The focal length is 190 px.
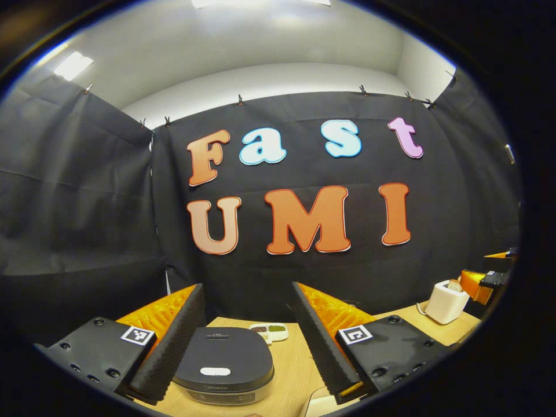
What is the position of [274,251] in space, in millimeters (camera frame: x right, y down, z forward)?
(-10, 212, 785)

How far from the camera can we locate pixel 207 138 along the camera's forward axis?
3.141 ft

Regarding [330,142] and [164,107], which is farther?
[164,107]

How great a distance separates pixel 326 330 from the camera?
0.258 ft

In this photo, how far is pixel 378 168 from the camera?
2.416 ft

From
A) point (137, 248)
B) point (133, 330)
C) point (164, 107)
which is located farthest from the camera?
point (164, 107)

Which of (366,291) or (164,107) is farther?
(164,107)

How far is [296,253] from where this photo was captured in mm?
774

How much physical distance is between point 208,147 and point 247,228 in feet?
1.888

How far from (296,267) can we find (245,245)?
10.25 inches

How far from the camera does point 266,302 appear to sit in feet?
2.558

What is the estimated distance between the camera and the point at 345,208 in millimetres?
758

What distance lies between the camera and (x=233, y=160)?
904 millimetres

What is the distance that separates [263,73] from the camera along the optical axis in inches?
41.01

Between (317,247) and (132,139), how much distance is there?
4.256ft

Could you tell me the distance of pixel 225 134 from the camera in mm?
933

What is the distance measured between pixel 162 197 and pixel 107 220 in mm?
425

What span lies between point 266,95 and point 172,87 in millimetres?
1083

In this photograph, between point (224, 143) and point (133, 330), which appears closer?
point (133, 330)

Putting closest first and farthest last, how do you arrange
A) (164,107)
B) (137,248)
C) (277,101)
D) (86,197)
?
(86,197) → (137,248) → (277,101) → (164,107)

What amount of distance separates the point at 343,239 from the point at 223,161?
730 millimetres

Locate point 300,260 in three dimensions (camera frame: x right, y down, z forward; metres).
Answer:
(0.104, 0.251, 0.767)

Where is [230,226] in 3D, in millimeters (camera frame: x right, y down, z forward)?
(-225, 96, 852)
